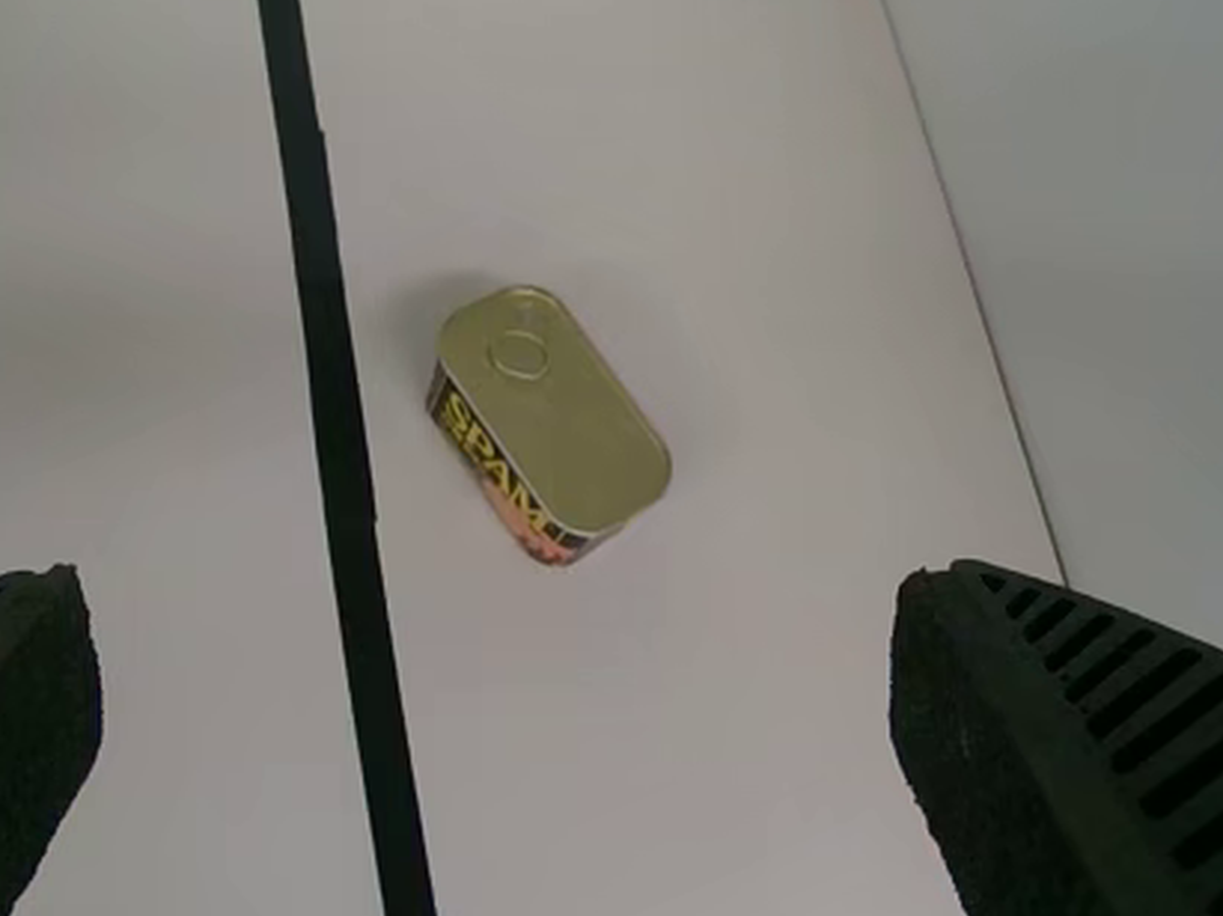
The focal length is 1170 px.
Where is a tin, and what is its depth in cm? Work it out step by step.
Location: (563, 423)
Edges: (458, 307), (618, 529)
Apparent size = √((618 - 458)² + (529 - 307)²) = 274 px
Real size ≈ 10.3 cm
Depth = focal length × real size / apparent size = 1170 × 10.3 / 274 = 44.0 cm
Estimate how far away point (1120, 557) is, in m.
0.503
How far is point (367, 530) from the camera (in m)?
0.449
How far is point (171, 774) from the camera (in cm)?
40.2
